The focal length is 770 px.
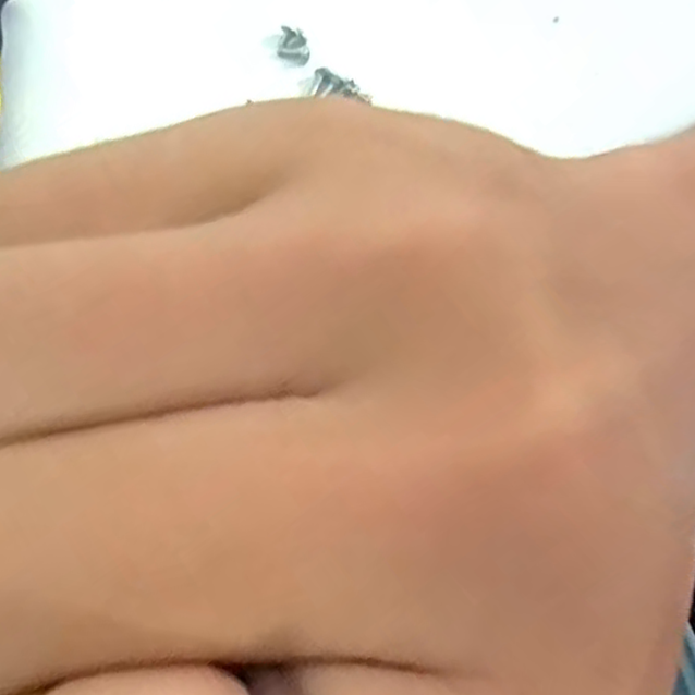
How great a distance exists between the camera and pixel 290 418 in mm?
65

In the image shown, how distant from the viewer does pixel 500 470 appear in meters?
0.062

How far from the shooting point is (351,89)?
0.269m

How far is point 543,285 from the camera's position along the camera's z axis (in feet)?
0.260

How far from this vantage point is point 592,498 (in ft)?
0.213

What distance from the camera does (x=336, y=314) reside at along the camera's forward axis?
0.068 meters

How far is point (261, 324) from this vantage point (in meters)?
0.066

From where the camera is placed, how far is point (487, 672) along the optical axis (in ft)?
0.202
